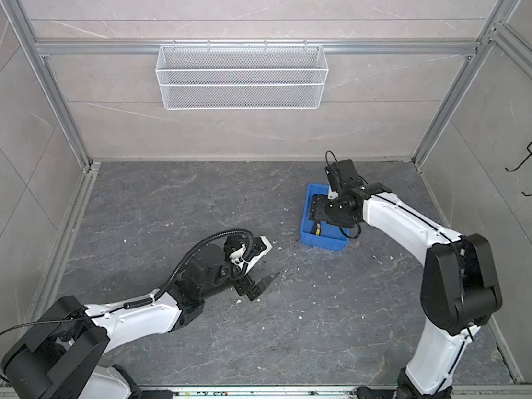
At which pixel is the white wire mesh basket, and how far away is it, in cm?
(186, 83), 95.9 cm
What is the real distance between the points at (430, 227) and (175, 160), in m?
0.880
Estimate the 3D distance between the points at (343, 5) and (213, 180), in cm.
63.6
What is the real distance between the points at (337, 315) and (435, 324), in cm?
38.1
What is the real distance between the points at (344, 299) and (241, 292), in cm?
32.2
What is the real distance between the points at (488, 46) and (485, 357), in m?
0.787
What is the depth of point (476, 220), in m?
0.994
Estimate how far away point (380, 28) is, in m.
0.916
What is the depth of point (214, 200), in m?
1.119
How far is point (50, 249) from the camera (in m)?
1.065
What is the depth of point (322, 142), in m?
1.213
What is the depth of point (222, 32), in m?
0.923
